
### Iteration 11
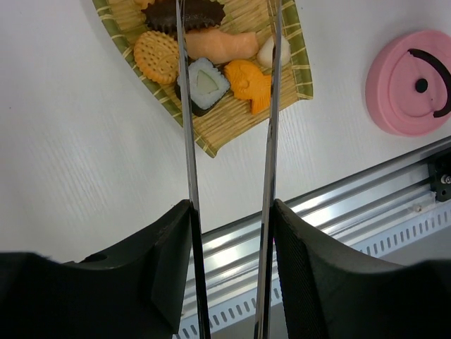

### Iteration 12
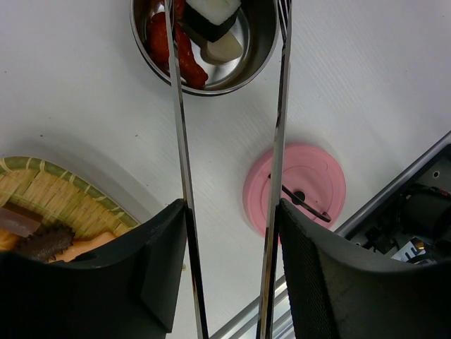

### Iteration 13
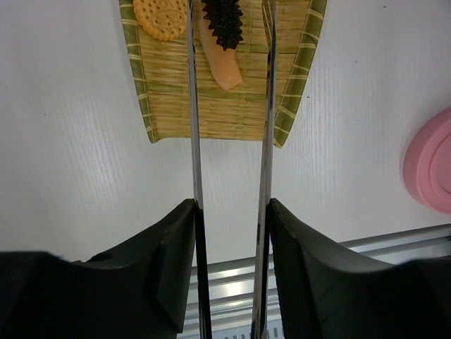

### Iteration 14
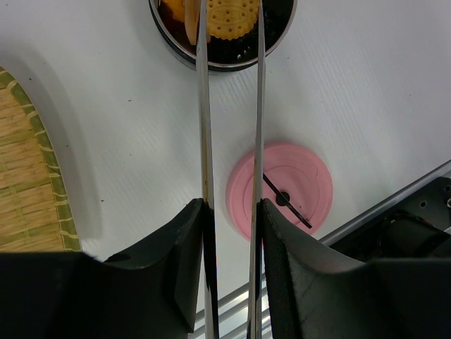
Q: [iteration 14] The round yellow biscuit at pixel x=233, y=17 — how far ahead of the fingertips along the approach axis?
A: Approximately 15.3 cm.
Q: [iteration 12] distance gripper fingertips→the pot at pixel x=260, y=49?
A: 16.9 cm away.
